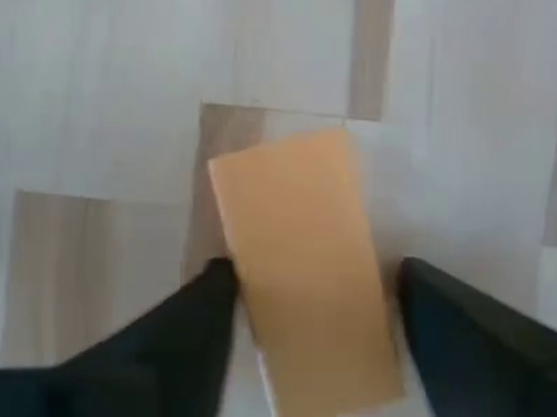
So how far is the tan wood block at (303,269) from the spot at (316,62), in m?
0.046

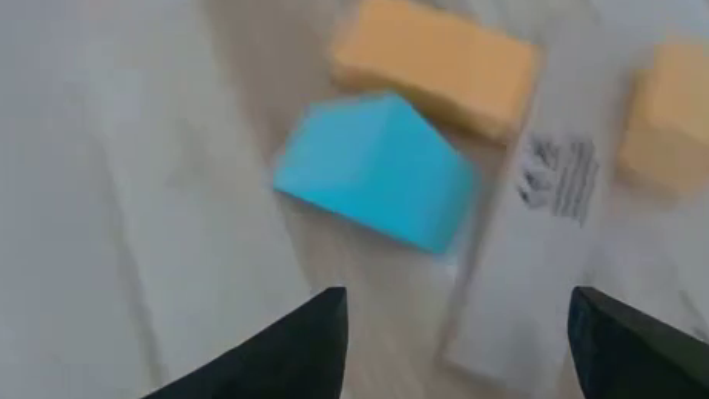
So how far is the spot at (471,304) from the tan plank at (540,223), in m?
0.034

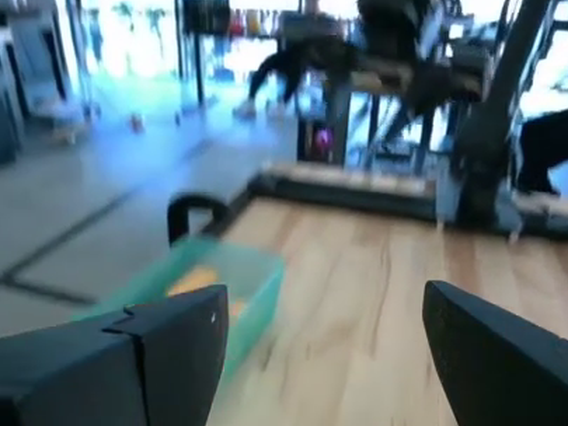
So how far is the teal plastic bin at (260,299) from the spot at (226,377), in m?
0.078

